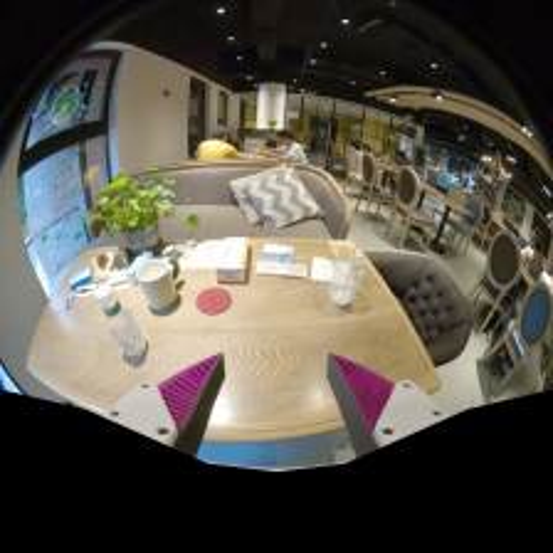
farthest of the small red coaster at pixel 216,302 and the grey chair at pixel 435,299: the grey chair
the round wooden table at pixel 260,346 depth (from camera): 42 centimetres
the potted green plant at pixel 132,208 camera distance: 51 centimetres
true width of the striped cushion at pixel 277,196: 48 centimetres
